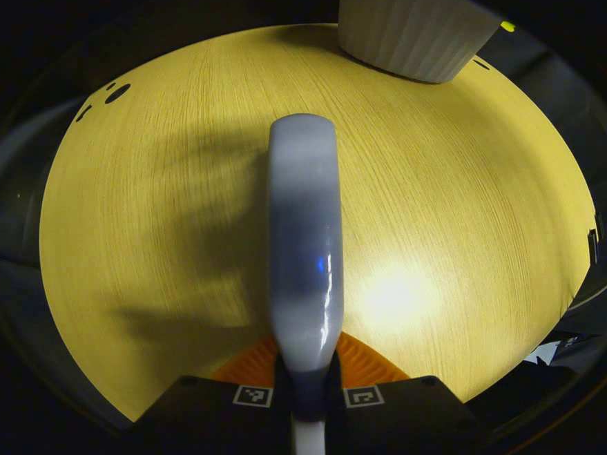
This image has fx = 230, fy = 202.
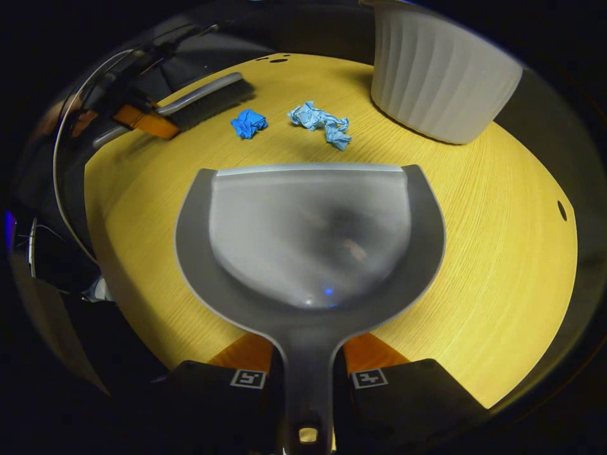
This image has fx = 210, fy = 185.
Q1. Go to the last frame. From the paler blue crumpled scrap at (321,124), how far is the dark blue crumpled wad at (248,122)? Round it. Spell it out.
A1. Nine centimetres.

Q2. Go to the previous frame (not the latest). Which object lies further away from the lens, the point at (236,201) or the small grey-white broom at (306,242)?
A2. The point at (236,201).

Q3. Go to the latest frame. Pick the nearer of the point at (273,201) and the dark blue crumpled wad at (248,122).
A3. The point at (273,201).

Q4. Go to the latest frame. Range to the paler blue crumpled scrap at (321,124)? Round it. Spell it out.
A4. Twenty-one centimetres.

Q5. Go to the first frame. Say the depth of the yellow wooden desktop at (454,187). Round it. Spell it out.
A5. Seventeen centimetres.

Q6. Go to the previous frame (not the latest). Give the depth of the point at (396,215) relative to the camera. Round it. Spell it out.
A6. Sixteen centimetres.

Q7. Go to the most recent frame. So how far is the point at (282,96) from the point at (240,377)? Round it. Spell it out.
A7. Thirty-seven centimetres.

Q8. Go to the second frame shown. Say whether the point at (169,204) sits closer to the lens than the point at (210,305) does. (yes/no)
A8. No.

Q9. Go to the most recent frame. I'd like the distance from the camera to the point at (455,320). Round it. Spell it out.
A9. Twelve centimetres.

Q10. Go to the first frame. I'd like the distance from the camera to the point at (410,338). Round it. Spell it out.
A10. Fifteen centimetres.

